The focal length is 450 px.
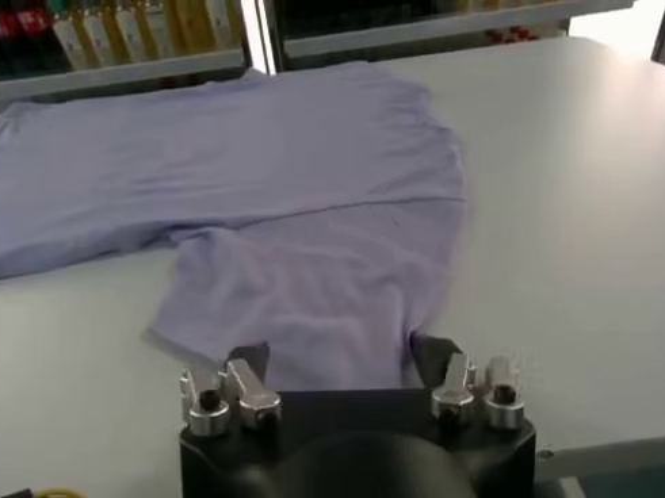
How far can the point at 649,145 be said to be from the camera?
0.37 meters

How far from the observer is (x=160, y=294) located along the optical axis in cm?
30.1

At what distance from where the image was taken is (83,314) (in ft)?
0.97

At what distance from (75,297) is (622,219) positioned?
0.38 meters

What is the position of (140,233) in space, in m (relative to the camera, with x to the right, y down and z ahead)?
(-0.151, -0.012, 0.352)

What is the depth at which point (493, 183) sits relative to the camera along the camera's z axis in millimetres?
356

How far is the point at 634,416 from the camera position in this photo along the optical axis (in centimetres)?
20.0

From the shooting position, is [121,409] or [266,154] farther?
[266,154]

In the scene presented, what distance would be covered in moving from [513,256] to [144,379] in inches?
9.28

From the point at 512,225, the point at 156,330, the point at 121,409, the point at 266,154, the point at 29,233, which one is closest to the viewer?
the point at 121,409

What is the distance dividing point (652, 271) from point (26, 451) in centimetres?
35.8

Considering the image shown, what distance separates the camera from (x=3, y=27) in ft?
3.19

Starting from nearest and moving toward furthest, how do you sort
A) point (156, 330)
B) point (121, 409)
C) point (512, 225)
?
point (121, 409) → point (156, 330) → point (512, 225)

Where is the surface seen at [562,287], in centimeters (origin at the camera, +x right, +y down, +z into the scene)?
(13.6, 2.3, 26.3)

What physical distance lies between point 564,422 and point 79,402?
247mm

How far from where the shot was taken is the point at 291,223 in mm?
341

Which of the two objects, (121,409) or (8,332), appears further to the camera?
(8,332)

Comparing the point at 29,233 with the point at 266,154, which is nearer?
the point at 29,233

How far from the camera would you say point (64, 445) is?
0.22 meters

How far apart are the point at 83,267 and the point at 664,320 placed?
37.8 centimetres

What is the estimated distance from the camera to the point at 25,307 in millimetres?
308

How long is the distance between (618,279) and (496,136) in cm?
19.6

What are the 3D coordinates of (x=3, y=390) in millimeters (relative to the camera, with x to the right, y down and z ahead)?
(-189, 81, 254)
